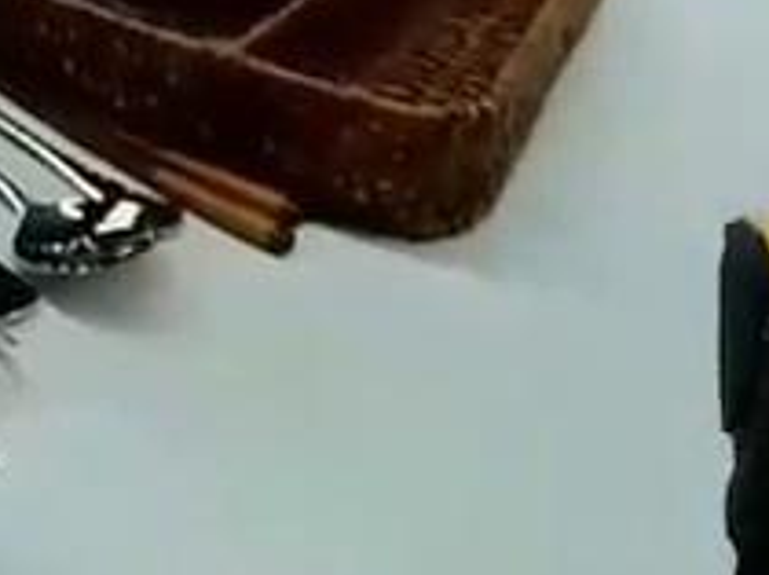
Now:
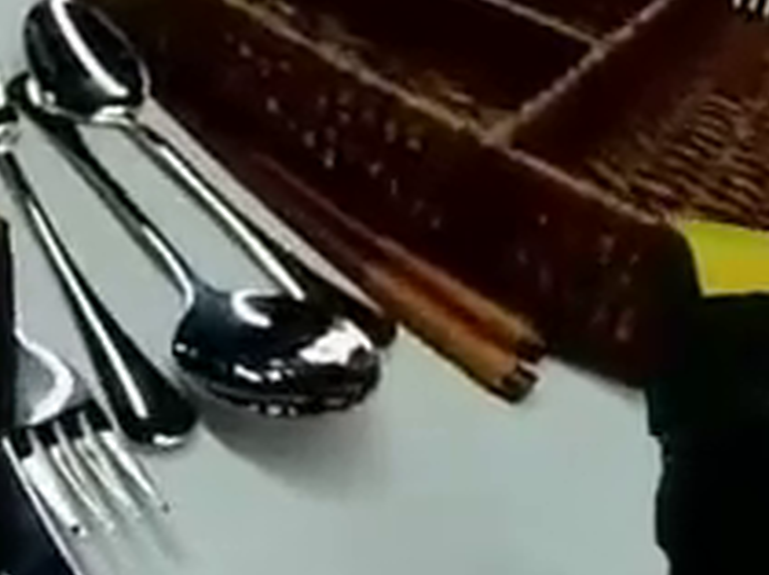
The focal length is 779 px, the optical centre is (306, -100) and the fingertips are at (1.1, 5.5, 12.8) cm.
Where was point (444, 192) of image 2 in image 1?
[209, 108]
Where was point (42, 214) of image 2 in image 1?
out of view
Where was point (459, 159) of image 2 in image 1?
[208, 75]
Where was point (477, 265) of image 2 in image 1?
[239, 158]
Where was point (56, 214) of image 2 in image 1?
out of view
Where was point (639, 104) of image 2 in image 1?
[383, 31]
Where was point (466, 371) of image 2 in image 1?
[239, 237]
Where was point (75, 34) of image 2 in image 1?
out of view
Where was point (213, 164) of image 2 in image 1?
[30, 117]
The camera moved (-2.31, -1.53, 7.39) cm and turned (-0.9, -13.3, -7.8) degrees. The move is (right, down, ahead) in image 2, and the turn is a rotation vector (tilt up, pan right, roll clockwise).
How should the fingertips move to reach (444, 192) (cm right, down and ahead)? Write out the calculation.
In image 1: (209, 108)
Lens distortion: too large to triangulate
Estimated depth ≈ 21.4 cm
Right of the camera ≈ 4.1 cm
Down from the camera ≈ 8.6 cm
From the fingertips = (right, down, depth) − fingertips = (4.1, 8.6, 21.4) − (1.1, 5.5, 12.8) = (3.0, 3.1, 8.6) cm
Between the fingers? no
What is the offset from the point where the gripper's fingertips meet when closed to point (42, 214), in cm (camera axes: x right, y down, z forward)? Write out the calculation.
In image 1: out of view, so can't triangulate
Estimated depth ≈ 22.7 cm
Right of the camera ≈ -8.6 cm
Down from the camera ≈ 10.2 cm
From the fingertips = (right, down, depth) − fingertips = (-8.6, 10.2, 22.7) − (1.1, 5.5, 12.8) = (-9.7, 4.7, 9.9) cm
Between the fingers? no
